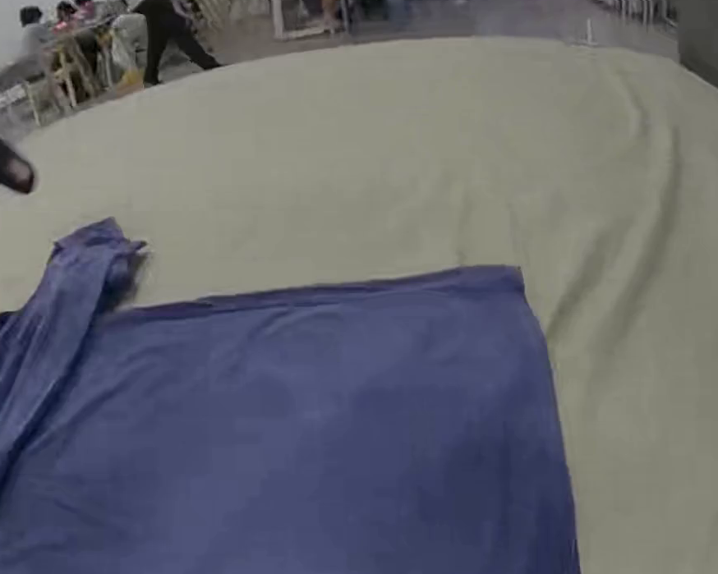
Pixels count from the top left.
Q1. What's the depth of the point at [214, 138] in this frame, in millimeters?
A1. 717 mm.

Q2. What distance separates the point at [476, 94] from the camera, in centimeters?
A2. 72.7 cm.

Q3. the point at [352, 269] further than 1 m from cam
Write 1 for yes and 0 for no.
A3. 0

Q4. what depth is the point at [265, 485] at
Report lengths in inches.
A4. 10.0 in.

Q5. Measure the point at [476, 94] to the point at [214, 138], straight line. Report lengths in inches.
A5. 16.5 in.

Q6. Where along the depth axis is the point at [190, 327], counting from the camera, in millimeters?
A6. 372 mm.

